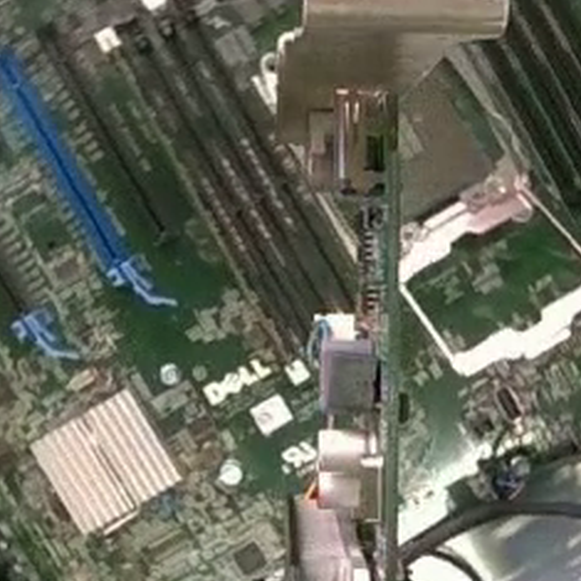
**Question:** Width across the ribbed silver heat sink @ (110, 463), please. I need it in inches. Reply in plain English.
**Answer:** The estimated width of the ribbed silver heat sink @ (110, 463) is 1.7 in.

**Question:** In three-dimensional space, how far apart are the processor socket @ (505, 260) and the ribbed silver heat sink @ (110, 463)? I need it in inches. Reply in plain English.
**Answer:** The processor socket @ (505, 260) and the ribbed silver heat sink @ (110, 463) are 6.7 in apart.

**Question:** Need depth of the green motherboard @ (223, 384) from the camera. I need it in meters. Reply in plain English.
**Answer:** The camera sees the green motherboard @ (223, 384) at a depth of 0.376 m.

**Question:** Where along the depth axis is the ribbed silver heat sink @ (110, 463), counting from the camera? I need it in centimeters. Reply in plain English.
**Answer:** In camera coordinates, the ribbed silver heat sink @ (110, 463) has a depth of 37.1 cm.

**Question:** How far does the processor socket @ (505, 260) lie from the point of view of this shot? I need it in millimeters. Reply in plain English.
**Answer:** The processor socket @ (505, 260) is at a depth of 375 mm.

